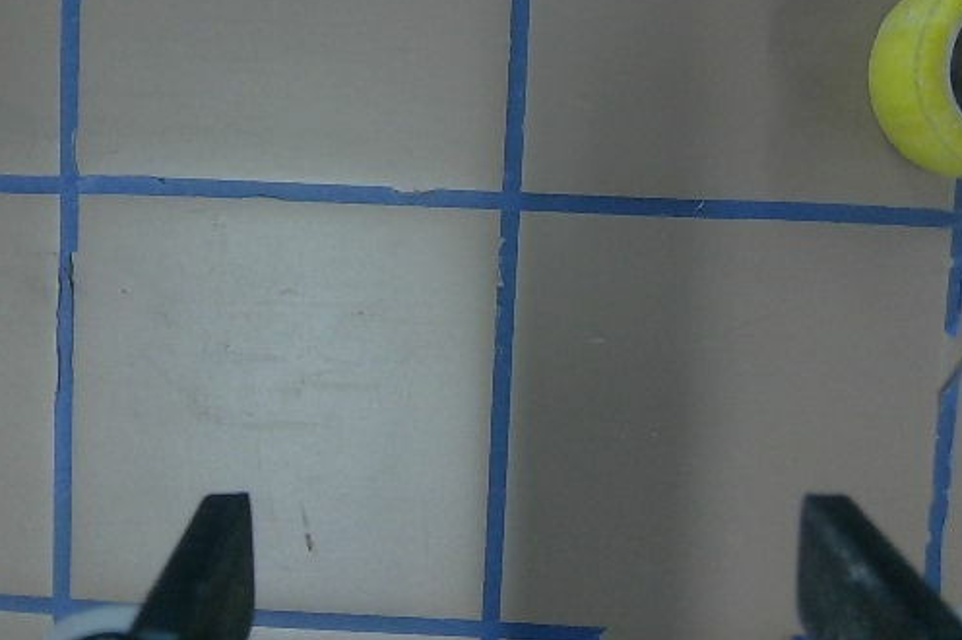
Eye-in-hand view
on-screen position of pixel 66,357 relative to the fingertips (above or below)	above
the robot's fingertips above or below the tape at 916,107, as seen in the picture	below
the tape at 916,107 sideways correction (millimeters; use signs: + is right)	212
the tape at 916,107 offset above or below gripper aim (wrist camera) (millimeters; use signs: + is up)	67
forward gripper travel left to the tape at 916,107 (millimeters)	287
